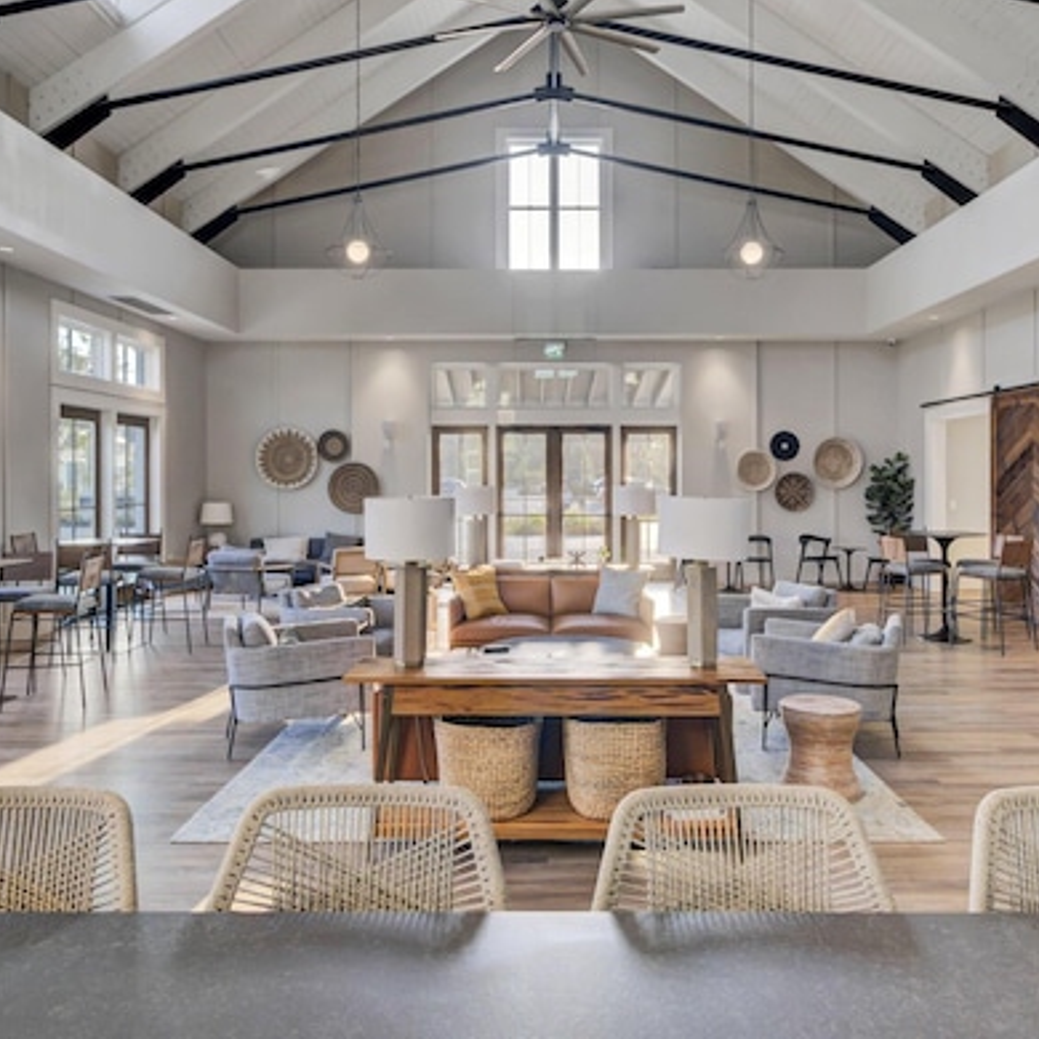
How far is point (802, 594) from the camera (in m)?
6.680
